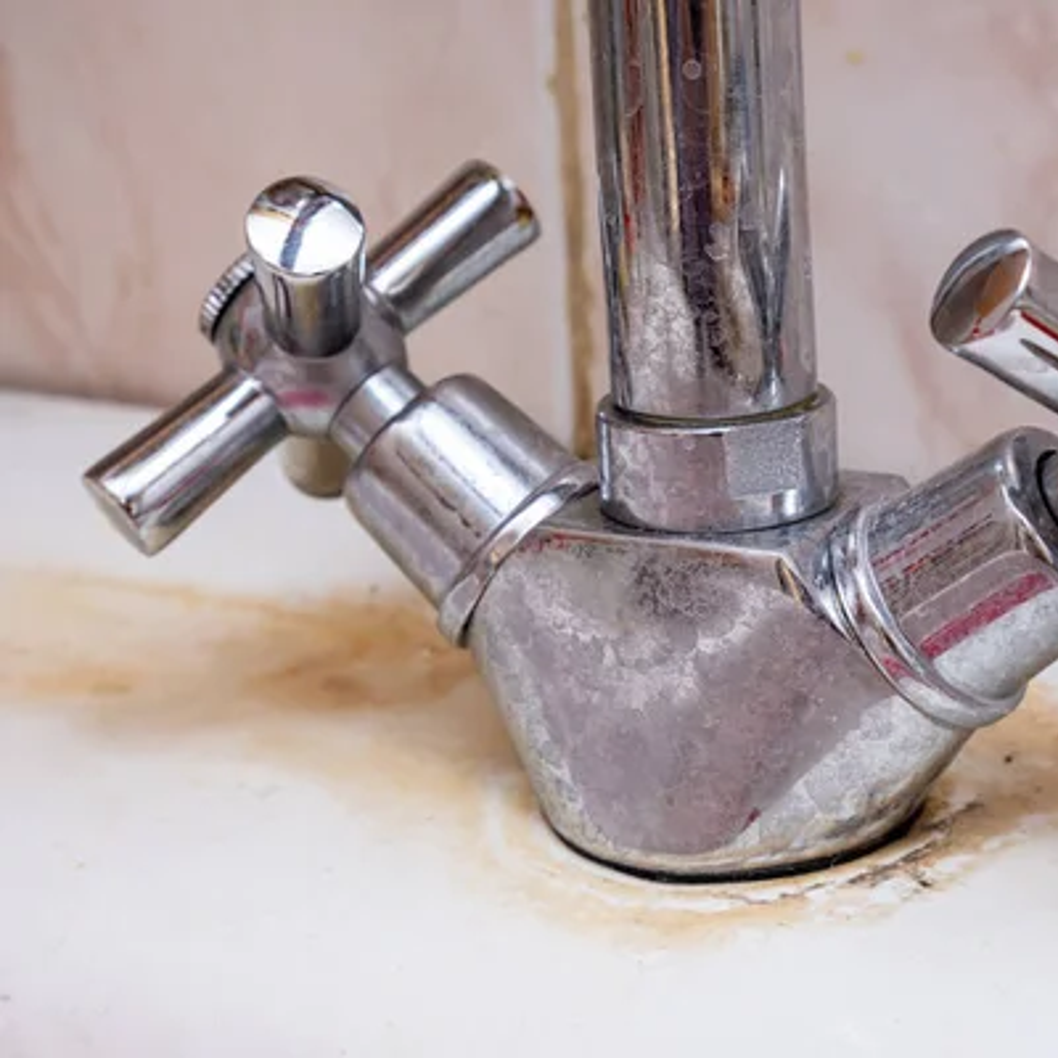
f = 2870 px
What's the length of the vector from pixel [450, 247] to the metal nut at faucet base at [720, 466]?
1. 5.7 cm
2. 0.8 cm
3. 3.0 cm
4. 1.6 cm

1.

Looking at this photo, what's the depth of the metal nut at faucet base at [720, 466]?
1. 9.5 cm
2. 30.8 cm
3. 17.1 cm

2.

Let me know the depth of the faucet base at [702, 696].
1. 30.9 cm
2. 14.5 cm
3. 21.1 cm

1.

Work out how far pixel [450, 247] is from the camera's viewpoint.
1. 4.8 cm
2. 17.9 cm
3. 34.6 cm
4. 9.3 cm

3.

